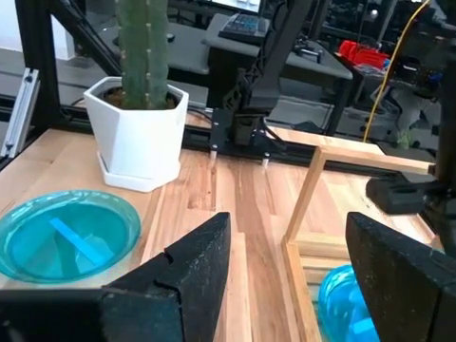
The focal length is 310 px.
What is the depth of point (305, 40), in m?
1.090
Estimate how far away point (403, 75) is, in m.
2.196
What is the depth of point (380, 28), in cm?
333.3
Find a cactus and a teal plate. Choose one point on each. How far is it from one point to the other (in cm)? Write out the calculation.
Cactus: pixel (142, 13), depth ≈ 37.5 cm
Teal plate: pixel (62, 237), depth ≈ 37.2 cm
Gap in the image plane ≈ 28.9 cm
Depth gap = 37.5 - 37.2 = 0.3 cm
Total distance = sqrt(gap in the image plane^2 + depth gap^2) = sqrt(28.9^2 + 0.3^2) = 28.9 cm
